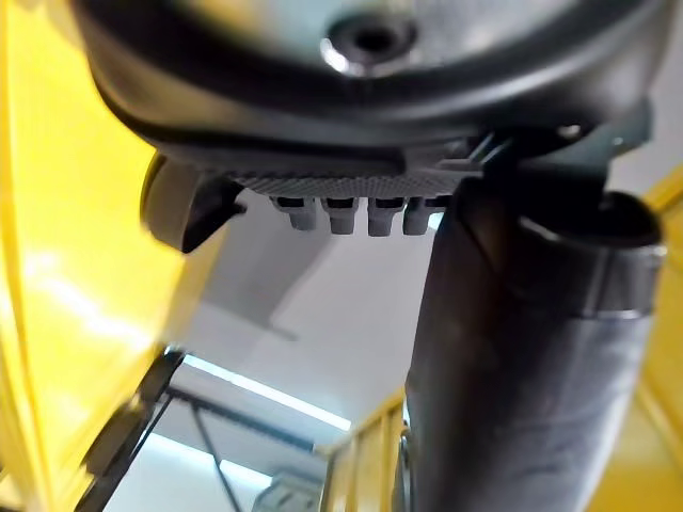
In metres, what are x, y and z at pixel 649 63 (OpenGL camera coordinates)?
(0.043, 0.031, -0.046)

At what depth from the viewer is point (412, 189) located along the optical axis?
7.8 centimetres

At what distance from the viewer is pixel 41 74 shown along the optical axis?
0.133 m

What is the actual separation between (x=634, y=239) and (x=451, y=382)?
37 millimetres

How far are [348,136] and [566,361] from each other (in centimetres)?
5.0

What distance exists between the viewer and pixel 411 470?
0.251ft

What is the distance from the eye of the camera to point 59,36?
0.132 m

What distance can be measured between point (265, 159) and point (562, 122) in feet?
0.170

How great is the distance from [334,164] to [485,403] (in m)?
0.053

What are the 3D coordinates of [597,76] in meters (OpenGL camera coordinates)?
(0.034, 0.028, -0.045)

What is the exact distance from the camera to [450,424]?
64 mm

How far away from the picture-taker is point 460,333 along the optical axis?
2.33 inches

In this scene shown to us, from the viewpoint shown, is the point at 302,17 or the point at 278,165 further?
the point at 278,165

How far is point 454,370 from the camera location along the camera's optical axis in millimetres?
61

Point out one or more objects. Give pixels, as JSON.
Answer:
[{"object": "pale ceiling", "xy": [342, 309]}, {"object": "bright strip lamp", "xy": [267, 393]}]

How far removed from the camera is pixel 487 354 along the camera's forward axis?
5.5cm

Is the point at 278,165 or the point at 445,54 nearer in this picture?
the point at 445,54
